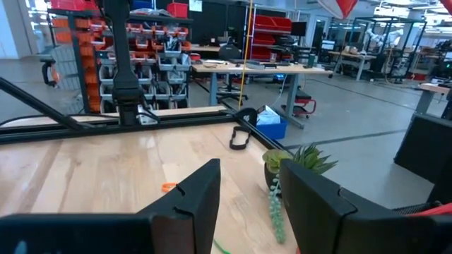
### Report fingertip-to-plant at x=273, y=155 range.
37.2cm

